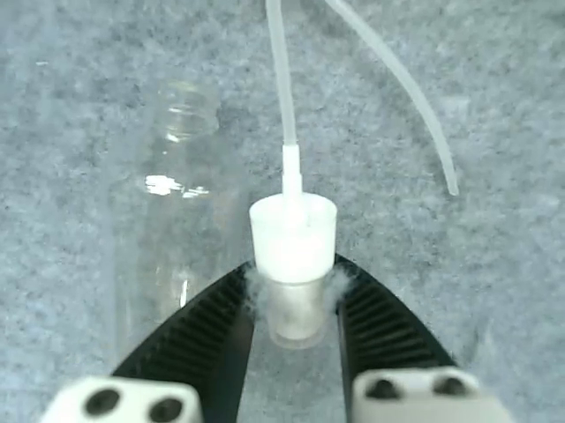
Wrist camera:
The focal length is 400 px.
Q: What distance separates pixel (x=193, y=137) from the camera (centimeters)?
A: 13.1 centimeters
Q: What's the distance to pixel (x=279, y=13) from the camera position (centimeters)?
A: 11.3 centimeters
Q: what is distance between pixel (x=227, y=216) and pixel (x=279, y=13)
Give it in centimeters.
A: 6.8 centimeters
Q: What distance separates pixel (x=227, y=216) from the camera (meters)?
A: 0.144 meters
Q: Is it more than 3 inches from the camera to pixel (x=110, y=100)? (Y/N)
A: Y
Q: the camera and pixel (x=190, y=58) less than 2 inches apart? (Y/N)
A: N
